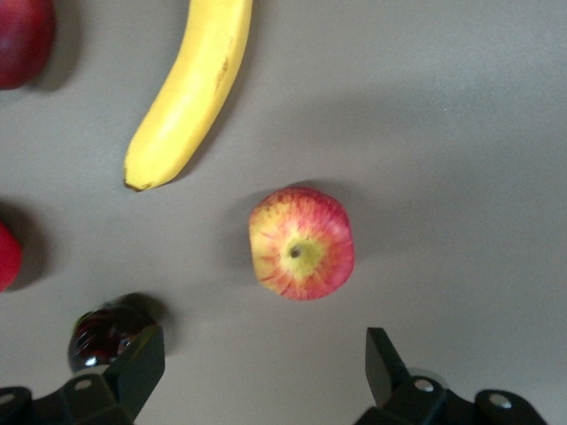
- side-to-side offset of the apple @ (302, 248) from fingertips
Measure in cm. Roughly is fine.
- Roughly 2 cm right.
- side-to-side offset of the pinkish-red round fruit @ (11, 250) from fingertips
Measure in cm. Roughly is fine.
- Roughly 18 cm left.
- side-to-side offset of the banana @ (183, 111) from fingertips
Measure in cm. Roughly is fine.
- Roughly 5 cm left.
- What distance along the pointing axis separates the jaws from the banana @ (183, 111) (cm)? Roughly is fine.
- 5 cm ahead.
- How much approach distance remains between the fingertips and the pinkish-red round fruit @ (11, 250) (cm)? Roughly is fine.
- About 8 cm, forward only.
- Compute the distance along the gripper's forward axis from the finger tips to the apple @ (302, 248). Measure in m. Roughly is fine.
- Roughly 0.05 m ahead of the tips.
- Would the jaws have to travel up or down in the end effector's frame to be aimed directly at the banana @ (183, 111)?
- You'd move up.
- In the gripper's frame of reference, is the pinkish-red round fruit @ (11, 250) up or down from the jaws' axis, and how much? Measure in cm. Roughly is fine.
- Shift 3 cm up.
